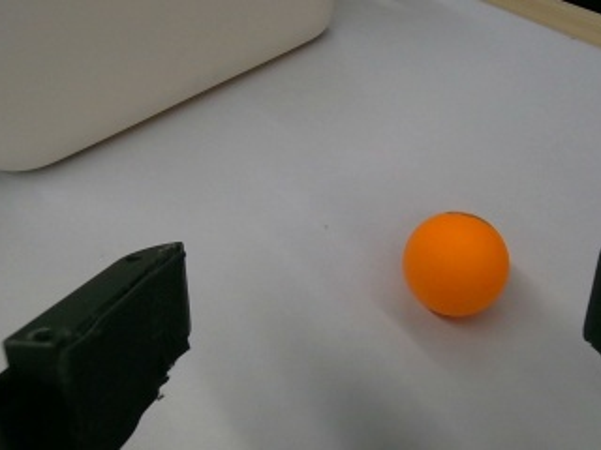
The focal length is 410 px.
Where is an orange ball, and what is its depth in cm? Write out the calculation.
Pixel: (457, 265)
Endpoints: (419, 226), (493, 300)
Size in pixels = sqrt((493 - 419)**2 + (300 - 226)**2) = 105 px
True size ~ 3.8 cm
Distance from the camera = focal length * true size / size in pixels = 410 * 3.8 / 105 = 14.8 cm
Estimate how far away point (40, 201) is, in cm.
21.2
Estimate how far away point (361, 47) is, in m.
0.292
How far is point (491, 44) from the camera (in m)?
0.292
